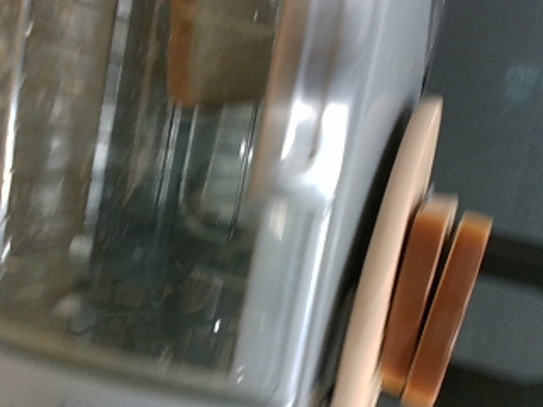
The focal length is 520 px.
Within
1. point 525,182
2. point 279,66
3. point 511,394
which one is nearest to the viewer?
point 279,66

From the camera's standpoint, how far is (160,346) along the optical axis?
19.3 centimetres

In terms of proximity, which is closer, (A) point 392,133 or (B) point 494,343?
(A) point 392,133

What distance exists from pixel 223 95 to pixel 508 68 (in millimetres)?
300

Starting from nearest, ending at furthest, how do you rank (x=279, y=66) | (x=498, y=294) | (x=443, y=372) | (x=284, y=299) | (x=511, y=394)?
(x=279, y=66)
(x=284, y=299)
(x=443, y=372)
(x=511, y=394)
(x=498, y=294)

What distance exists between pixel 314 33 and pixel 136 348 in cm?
13.4

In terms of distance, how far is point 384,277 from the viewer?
0.201 metres

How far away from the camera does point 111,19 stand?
0.979ft

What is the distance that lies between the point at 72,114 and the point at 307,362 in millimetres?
198

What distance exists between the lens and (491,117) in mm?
469

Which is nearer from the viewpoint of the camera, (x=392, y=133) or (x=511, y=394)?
(x=392, y=133)

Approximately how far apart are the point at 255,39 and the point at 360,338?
19.5 centimetres

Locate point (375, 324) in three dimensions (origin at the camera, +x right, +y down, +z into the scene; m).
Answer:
(0.037, 0.047, 0.199)

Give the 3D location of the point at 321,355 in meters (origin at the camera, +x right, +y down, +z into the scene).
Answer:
(0.016, 0.061, 0.205)

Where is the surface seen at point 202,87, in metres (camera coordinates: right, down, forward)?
(-0.040, -0.060, 0.272)

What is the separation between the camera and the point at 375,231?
210mm

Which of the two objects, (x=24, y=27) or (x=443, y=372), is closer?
(x=443, y=372)

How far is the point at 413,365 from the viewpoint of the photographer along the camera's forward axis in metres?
0.213

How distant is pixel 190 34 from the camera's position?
0.252 m

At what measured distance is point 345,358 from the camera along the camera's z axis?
0.199 m

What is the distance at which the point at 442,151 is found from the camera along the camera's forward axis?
479 mm

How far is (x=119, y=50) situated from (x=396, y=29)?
171 mm

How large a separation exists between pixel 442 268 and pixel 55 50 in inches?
8.78
